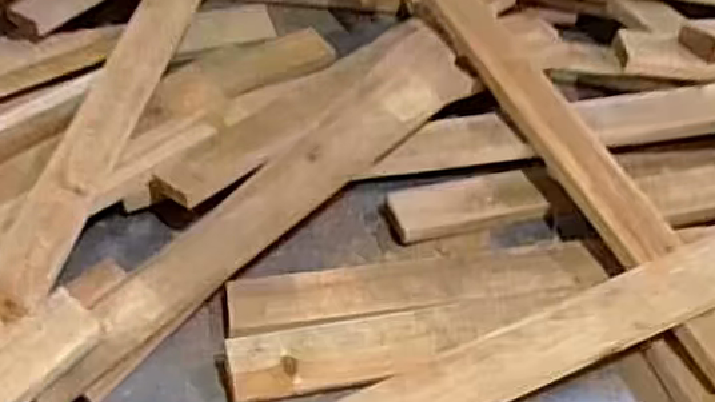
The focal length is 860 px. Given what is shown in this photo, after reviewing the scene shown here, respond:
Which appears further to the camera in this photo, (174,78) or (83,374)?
(174,78)

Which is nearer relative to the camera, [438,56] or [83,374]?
[83,374]

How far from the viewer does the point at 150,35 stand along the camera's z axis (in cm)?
83.8

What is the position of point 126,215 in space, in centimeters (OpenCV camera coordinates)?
(-21.7, 1.4, 78.6)

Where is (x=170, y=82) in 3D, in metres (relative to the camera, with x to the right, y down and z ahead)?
(-0.193, -0.122, 0.867)

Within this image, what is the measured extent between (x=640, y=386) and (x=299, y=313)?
0.926 ft

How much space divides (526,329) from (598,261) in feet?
0.45

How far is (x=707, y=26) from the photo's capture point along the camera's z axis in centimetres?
94.1

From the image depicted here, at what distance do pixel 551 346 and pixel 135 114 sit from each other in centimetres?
42.0

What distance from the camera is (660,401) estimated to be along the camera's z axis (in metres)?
0.73

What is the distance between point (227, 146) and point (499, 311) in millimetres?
281

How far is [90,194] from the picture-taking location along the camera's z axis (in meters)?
0.73

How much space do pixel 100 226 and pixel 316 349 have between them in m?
0.24

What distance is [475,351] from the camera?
692mm

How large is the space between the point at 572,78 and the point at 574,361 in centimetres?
42.9

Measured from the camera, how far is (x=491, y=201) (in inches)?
33.50

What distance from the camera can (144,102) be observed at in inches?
32.18

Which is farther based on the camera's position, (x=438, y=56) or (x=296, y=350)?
(x=438, y=56)

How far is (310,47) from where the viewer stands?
3.111 feet

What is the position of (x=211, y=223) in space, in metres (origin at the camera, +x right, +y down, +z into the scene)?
(-0.126, 0.019, 0.726)

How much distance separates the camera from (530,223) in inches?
33.14
